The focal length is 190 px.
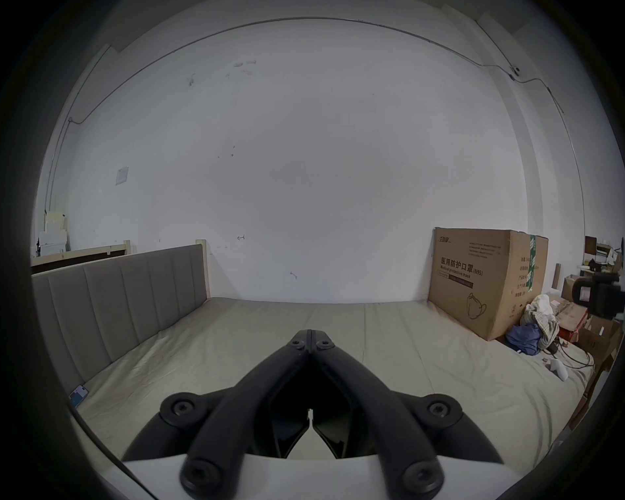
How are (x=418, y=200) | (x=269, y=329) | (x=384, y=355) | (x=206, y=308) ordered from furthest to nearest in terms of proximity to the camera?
1. (x=418, y=200)
2. (x=206, y=308)
3. (x=269, y=329)
4. (x=384, y=355)

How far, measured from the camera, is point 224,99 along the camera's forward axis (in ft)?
3.253

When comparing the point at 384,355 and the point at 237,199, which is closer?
the point at 384,355

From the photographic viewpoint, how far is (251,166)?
105.3 centimetres

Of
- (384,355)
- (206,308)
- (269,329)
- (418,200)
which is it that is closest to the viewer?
(384,355)

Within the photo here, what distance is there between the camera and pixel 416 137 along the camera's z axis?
39.69 inches

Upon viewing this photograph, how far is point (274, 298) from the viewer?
3.749 ft

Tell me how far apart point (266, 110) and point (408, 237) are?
126.7 centimetres

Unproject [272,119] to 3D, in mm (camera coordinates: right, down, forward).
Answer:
(-262, -862, 1015)

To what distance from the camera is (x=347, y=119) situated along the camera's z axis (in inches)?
39.73

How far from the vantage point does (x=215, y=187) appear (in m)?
1.070

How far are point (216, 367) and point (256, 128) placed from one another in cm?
130.2

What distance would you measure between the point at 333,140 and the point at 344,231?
574 mm

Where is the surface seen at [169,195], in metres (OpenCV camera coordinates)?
(-1.057, -0.404, 1.072)

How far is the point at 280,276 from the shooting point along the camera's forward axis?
1.126 meters

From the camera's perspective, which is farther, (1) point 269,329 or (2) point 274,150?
(2) point 274,150

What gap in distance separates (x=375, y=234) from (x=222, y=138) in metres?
1.200

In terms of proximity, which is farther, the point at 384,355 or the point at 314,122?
the point at 314,122

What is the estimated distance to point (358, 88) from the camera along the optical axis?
97.6 centimetres

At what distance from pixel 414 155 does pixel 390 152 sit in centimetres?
18.3

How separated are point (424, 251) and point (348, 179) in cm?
68.7

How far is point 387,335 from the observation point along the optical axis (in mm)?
712

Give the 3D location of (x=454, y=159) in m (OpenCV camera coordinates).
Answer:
(1.060, -0.676, 1.013)
